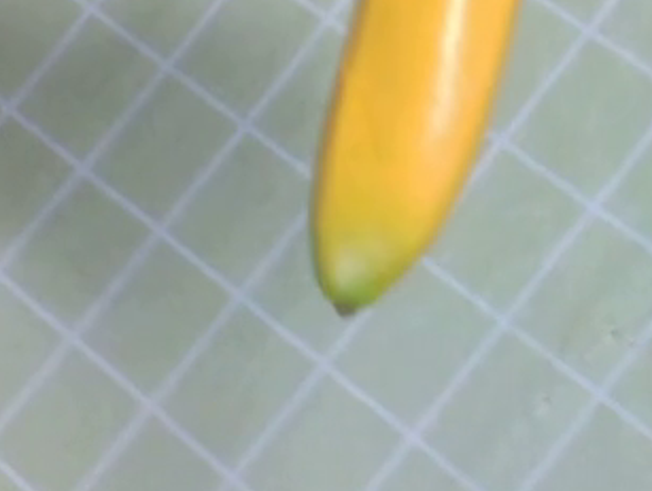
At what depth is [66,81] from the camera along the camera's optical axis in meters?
0.492

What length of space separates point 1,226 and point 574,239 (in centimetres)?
21.8

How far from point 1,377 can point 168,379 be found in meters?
0.068

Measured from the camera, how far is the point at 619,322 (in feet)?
1.292

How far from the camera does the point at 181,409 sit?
0.452 m

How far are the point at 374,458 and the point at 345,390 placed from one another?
2.5 centimetres

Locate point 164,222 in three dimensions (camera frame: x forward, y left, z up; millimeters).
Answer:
(469, 58, 8)

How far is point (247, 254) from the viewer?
1.491 feet

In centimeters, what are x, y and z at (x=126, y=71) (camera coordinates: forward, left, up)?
(48.3, 7.3, 6.4)

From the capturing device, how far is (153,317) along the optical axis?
0.464m

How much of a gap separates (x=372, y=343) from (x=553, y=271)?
0.217 ft

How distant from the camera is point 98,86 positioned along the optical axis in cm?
48.7

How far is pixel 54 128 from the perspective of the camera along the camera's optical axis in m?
0.490

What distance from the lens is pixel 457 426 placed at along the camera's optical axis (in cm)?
40.9

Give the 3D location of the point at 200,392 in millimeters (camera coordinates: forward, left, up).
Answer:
(451, 44, -51)

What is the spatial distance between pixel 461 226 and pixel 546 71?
0.192 ft

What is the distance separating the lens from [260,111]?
46.2cm

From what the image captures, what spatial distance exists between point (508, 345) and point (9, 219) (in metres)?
0.198
